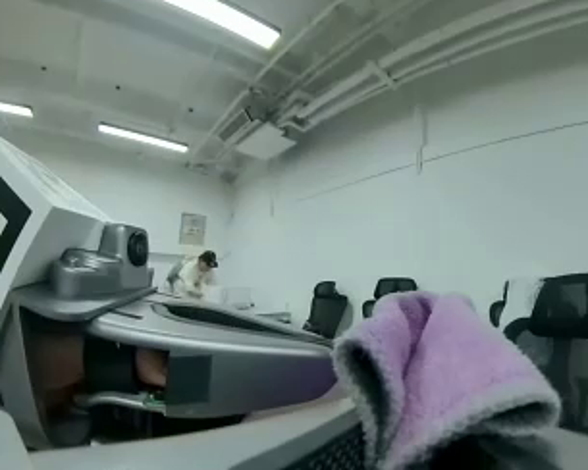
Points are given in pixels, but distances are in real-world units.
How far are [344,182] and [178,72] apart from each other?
2.430 metres

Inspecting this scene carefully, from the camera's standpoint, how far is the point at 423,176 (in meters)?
2.224

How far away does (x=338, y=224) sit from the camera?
120.91 inches

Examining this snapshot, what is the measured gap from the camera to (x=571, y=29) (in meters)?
1.221

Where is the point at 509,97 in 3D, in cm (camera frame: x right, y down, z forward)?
(147.1, -107.2, 163.0)

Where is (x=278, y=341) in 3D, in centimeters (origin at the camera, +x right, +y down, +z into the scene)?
(-0.8, 4.5, 12.6)

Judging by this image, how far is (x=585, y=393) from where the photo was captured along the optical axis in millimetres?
409

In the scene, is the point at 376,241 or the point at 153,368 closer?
the point at 153,368

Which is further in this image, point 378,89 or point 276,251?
point 276,251

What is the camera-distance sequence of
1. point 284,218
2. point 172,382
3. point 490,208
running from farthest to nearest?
point 284,218 > point 490,208 > point 172,382

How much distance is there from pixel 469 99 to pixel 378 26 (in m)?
0.990

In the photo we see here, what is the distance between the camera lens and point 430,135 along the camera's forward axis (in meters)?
2.218

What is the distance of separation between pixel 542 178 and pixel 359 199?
1.734 metres

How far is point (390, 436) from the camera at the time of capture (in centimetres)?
7.0

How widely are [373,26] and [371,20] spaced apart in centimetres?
9.2

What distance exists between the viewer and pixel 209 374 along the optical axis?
0.361ft

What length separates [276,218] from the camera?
4.296 m

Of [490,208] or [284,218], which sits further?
[284,218]

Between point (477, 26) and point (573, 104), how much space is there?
82.6 centimetres

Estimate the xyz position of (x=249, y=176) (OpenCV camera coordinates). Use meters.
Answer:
(-0.809, -1.042, 5.502)

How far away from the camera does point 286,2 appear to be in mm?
2447

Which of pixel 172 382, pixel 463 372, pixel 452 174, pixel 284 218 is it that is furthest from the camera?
pixel 284 218

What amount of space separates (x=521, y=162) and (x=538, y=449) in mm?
2092
